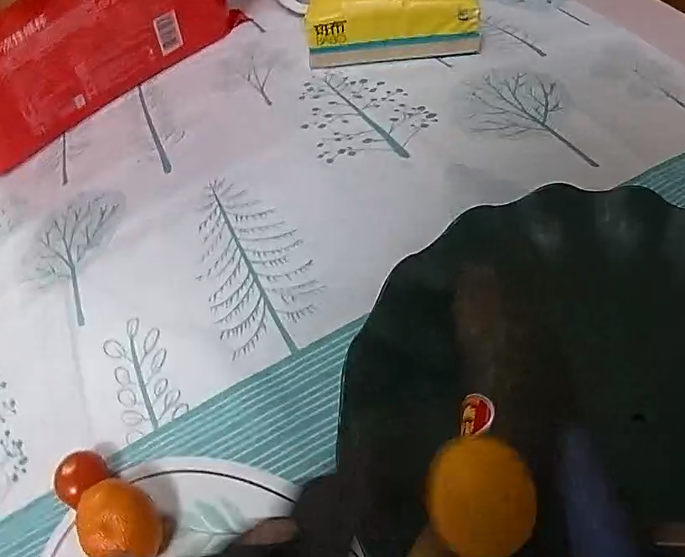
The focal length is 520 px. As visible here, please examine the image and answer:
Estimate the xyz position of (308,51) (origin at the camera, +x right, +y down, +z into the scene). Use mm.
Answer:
(-37, -195, 419)

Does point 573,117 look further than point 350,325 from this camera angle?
Yes

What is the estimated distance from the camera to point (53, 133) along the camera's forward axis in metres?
0.417

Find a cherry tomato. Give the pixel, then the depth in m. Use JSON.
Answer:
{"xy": [79, 476], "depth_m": 0.204}

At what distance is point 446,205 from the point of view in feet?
0.934

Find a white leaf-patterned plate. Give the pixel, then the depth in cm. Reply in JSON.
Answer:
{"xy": [201, 492], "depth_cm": 21.3}

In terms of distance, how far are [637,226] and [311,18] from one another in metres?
0.282

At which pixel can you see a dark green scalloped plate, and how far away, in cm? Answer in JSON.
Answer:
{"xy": [637, 258], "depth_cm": 22.7}

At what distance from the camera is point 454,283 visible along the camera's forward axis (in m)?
0.225

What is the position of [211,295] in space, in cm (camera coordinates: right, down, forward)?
(-7.2, 0.9, 27.7)

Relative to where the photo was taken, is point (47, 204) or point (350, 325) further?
point (47, 204)

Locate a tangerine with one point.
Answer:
(483,497)

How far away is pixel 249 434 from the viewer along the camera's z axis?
22.6 centimetres

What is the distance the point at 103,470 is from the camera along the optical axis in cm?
21.4

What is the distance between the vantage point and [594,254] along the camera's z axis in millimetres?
233

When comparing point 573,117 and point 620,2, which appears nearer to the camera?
point 573,117

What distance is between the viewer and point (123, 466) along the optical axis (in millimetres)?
227

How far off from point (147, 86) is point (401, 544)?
438mm

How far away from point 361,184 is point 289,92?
12.8cm

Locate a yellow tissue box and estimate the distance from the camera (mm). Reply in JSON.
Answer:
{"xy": [394, 15], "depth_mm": 354}

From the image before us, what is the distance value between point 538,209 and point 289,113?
0.204 metres

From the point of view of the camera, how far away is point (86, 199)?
355mm
